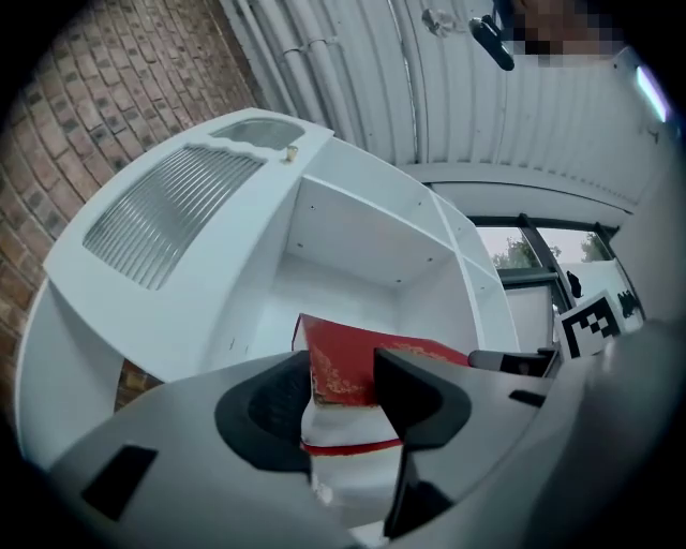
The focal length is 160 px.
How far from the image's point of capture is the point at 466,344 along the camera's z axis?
263 millimetres

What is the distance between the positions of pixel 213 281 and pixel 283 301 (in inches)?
11.24

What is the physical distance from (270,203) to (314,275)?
0.960 feet

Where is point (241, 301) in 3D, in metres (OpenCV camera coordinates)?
(-0.113, 0.033, 0.163)

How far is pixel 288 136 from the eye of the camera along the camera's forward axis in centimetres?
29.9

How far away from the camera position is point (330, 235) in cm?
37.3

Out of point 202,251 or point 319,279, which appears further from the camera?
point 319,279

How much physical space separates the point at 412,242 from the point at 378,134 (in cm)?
141.6

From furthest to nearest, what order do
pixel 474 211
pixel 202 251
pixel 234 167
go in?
pixel 474 211 > pixel 234 167 > pixel 202 251

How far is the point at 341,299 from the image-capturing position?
45.8cm

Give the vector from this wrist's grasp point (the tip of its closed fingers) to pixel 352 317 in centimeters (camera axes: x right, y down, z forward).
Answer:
(1.9, 7.4, 33.4)

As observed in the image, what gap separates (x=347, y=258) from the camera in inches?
17.43

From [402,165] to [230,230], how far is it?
1.734 m

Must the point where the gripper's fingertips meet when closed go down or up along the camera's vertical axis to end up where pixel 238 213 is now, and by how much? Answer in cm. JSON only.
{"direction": "up", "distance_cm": 11.9}

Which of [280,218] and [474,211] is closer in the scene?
[280,218]

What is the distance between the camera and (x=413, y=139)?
1.153 meters

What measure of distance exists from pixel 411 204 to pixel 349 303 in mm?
466

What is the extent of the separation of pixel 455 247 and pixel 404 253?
0.142 meters

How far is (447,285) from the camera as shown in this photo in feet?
1.182

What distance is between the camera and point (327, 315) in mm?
420

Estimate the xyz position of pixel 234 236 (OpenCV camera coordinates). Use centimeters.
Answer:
(-10.9, -3.6, 14.3)

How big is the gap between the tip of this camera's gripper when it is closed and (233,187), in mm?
243

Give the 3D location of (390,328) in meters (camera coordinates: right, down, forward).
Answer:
(0.149, 0.173, 0.473)

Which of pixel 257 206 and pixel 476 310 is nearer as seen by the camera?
pixel 257 206

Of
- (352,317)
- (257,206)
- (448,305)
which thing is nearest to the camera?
(257,206)

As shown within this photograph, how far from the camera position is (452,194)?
4.117ft

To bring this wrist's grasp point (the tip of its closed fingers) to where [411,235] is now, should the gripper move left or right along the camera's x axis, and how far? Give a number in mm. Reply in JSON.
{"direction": "right", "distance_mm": 146}
